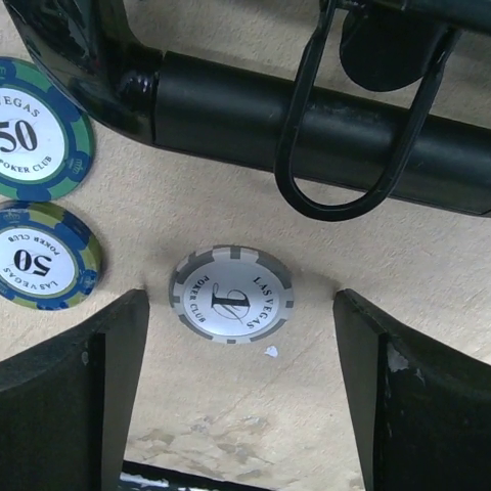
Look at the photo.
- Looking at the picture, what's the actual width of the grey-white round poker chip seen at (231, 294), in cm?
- Probably around 4.1 cm.
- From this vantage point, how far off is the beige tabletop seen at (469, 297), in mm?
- About 153 mm.
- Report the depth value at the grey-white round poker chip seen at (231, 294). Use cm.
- About 14.6 cm.
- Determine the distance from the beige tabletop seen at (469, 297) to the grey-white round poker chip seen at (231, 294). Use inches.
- Close to 3.2 in.
